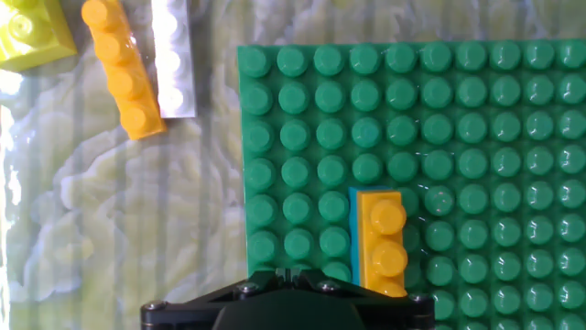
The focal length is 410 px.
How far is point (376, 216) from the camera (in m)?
0.306
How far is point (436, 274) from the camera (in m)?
0.368
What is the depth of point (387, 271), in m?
0.303
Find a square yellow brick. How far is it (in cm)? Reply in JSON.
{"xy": [33, 33], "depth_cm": 33.6}
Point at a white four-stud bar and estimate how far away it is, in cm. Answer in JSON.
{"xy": [172, 56], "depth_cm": 36.5}
